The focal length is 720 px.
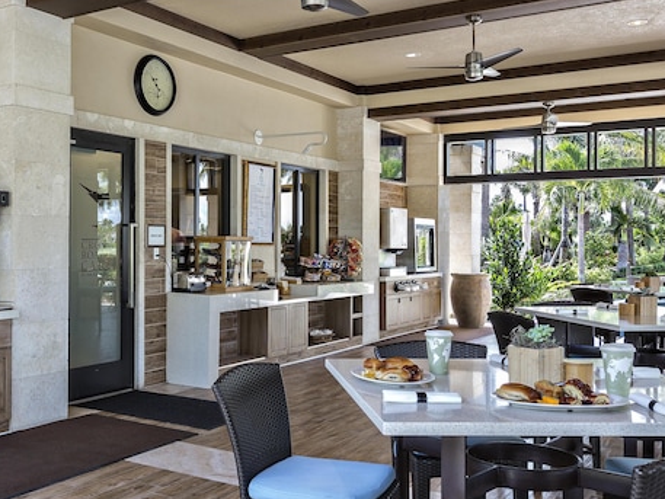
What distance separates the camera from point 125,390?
6389 mm

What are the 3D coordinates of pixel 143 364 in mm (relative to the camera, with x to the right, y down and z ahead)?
(-1704, 1036, 6500)

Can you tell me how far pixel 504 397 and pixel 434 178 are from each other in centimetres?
975

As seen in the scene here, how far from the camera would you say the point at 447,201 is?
11.7 meters

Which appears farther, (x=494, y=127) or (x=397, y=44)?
(x=494, y=127)

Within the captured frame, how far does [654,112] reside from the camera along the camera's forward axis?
1025 cm

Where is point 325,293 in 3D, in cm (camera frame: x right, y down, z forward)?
(-8, 50, 819)

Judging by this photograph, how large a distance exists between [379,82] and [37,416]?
6.08 m

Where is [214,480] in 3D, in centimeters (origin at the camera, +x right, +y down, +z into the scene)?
(-64, 126, 392)

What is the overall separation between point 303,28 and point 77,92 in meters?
2.26

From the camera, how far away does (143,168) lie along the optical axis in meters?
6.50

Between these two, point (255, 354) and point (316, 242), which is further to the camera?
point (316, 242)

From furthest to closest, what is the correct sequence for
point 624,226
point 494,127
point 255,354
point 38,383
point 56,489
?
point 624,226, point 494,127, point 255,354, point 38,383, point 56,489

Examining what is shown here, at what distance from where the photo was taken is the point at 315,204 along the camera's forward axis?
9261 mm

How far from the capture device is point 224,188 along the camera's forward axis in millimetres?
7622

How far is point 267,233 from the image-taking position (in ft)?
26.7

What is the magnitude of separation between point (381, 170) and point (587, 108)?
2991mm

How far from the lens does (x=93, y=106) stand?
20.0ft

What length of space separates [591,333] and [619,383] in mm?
3360

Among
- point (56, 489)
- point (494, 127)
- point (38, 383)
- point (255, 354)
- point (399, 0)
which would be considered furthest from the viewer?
point (494, 127)

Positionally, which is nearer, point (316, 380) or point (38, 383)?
point (38, 383)

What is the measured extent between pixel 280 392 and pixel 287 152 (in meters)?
6.30

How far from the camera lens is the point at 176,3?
6.32m
